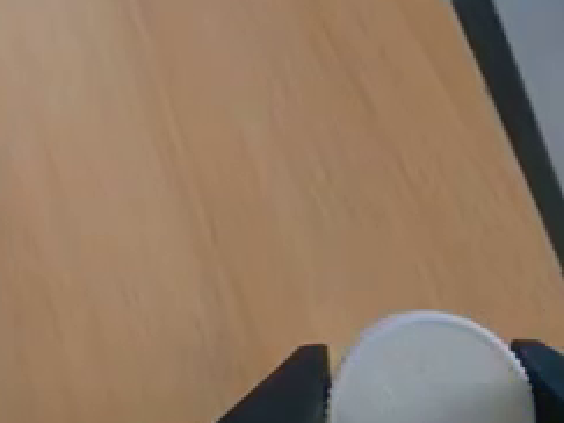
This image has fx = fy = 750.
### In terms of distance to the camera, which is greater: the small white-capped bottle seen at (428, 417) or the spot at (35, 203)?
The spot at (35, 203)

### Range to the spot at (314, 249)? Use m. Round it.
0.18 metres

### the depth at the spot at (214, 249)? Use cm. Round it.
18 centimetres

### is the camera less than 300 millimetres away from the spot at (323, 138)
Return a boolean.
True

